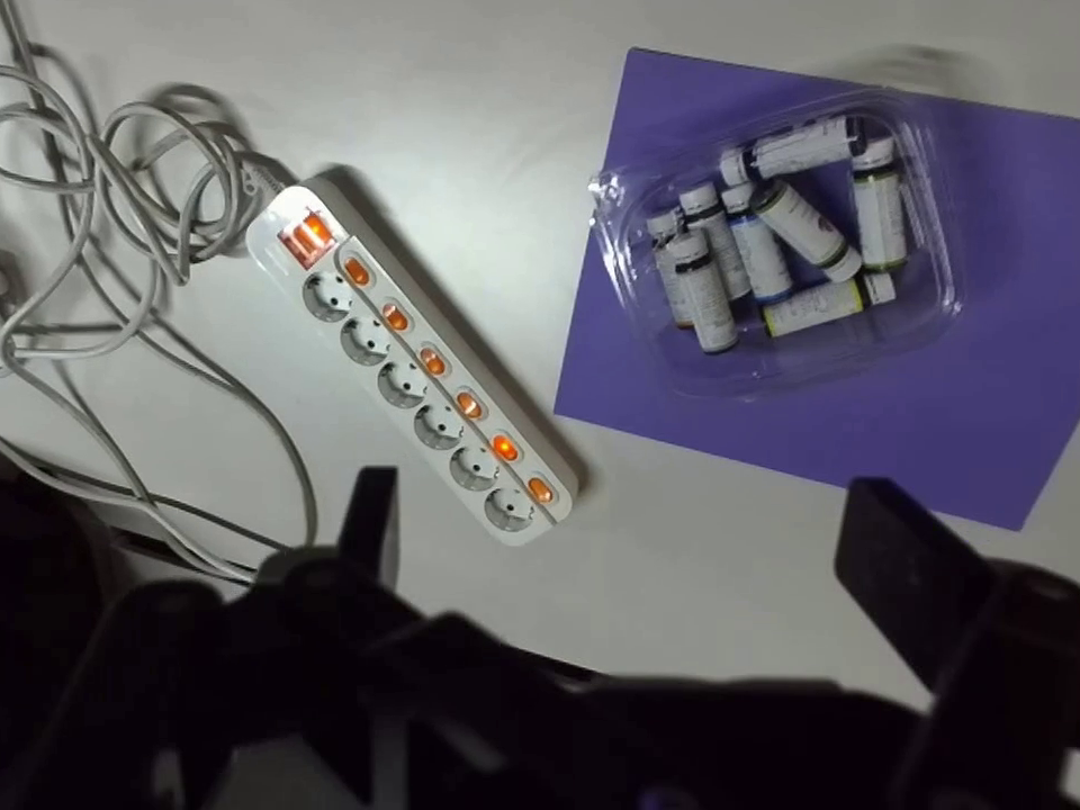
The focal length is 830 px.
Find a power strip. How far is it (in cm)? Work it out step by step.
Location: (416, 367)
Edges: (275, 198), (550, 527)
Size in pixels = sqrt((550 - 275)**2 + (527 - 198)**2) = 429 px
Physical size ~ 31.4 cm
Depth = focal length * physical size / size in pixels = 830 * 31.4 / 429 = 60.8 cm
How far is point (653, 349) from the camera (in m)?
0.587
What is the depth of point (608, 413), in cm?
61.7
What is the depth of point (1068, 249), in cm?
48.9
